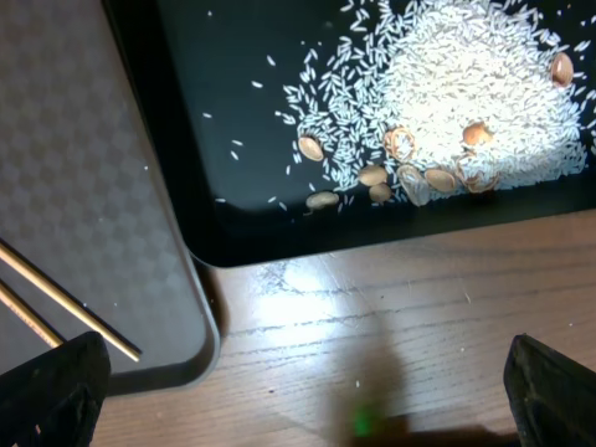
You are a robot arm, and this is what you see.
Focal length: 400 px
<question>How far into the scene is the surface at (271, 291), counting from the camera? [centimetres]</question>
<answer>29.3 cm</answer>
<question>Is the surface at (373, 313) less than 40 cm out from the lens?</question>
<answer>yes</answer>
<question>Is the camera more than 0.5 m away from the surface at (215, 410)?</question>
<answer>no</answer>
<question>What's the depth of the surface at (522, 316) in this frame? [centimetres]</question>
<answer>28.0 cm</answer>
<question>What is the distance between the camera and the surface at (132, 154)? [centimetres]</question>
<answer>26.9 cm</answer>
